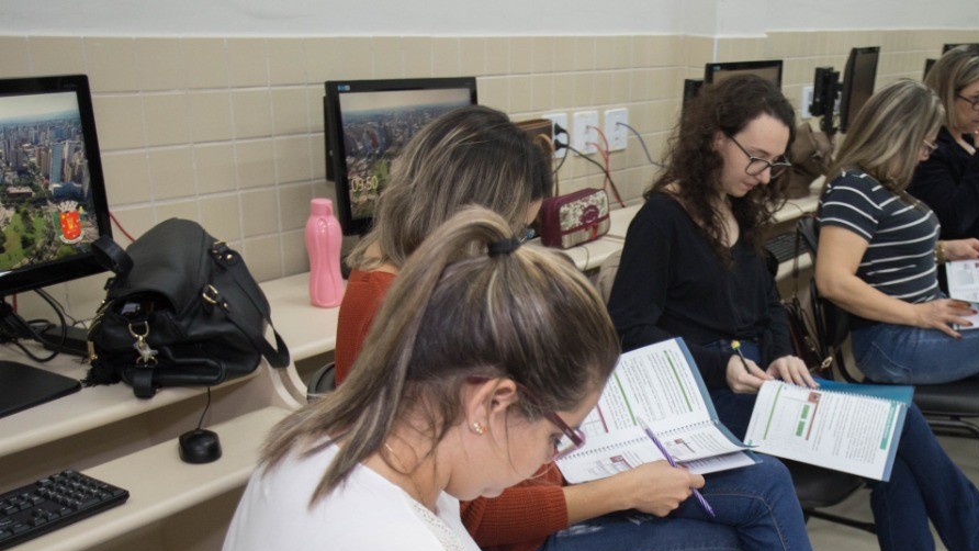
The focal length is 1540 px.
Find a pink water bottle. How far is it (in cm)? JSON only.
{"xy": [324, 255], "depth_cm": 288.6}
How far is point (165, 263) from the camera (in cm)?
238.4
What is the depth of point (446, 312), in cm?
175.4
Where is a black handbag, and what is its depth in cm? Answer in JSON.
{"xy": [180, 313], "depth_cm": 238.7}
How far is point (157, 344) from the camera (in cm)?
239.1
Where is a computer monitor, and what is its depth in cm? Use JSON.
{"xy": [380, 134], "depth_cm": 303.6}
